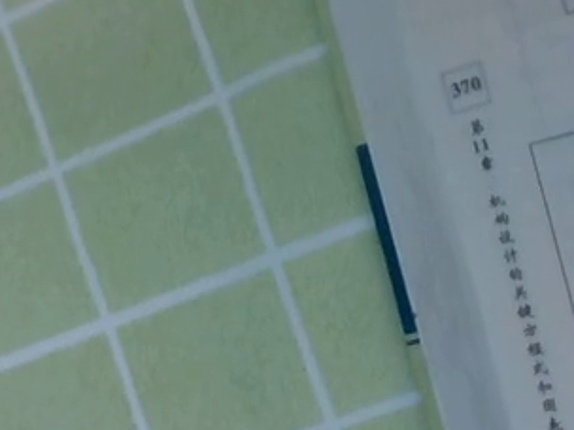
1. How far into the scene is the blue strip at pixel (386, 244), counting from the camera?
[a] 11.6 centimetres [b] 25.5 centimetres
b
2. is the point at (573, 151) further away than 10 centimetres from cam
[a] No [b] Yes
b
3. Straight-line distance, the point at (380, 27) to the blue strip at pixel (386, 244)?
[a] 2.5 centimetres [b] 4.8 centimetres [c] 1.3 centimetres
b
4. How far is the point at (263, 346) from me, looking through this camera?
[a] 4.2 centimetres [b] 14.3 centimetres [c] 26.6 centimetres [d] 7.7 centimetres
c
